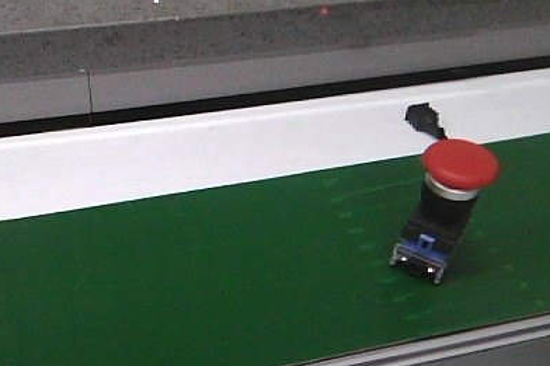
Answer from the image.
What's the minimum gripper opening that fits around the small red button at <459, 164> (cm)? 3.8
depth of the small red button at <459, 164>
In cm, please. 36.7
